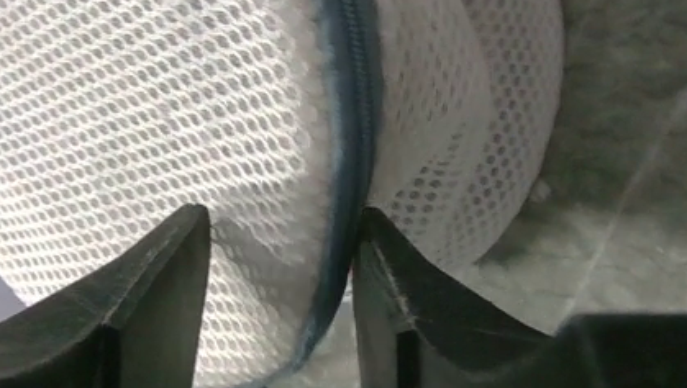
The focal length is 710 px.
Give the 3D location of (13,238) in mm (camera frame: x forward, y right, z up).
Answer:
(193, -91, -12)

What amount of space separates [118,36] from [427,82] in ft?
0.21

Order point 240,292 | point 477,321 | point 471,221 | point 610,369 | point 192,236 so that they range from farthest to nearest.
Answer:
point 471,221 > point 240,292 > point 192,236 > point 477,321 > point 610,369

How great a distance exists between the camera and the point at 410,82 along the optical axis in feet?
0.46

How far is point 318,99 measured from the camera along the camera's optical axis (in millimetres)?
124

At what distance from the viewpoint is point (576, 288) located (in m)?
0.21

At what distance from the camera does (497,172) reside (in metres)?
0.20

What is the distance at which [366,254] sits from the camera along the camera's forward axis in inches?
4.78

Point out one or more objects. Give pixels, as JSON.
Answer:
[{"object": "honeycomb mesh", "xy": [92, 20]}]

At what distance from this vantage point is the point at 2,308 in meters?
0.80

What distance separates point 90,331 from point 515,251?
17.3 cm

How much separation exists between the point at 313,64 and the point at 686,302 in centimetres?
10.9

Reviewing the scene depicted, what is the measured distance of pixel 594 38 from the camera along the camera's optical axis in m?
0.19

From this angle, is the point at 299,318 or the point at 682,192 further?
the point at 682,192

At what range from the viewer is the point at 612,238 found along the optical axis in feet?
0.63

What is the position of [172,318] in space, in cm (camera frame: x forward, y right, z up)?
(11.3, -2.7, -1.9)

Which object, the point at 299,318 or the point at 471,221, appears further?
the point at 471,221
